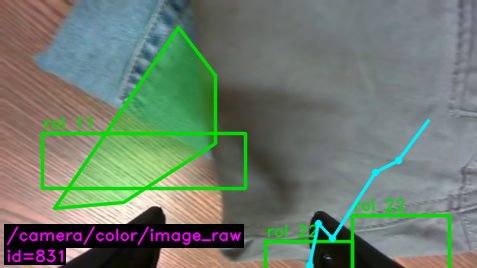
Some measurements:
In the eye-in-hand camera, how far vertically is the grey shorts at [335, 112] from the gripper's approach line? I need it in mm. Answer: 6 mm up
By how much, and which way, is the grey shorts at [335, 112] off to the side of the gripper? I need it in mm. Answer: 75 mm to the right
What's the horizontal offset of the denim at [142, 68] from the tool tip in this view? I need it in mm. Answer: 63 mm to the left
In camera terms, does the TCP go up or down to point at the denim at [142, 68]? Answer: up
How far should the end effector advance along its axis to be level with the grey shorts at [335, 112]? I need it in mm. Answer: 105 mm
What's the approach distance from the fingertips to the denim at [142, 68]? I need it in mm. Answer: 91 mm
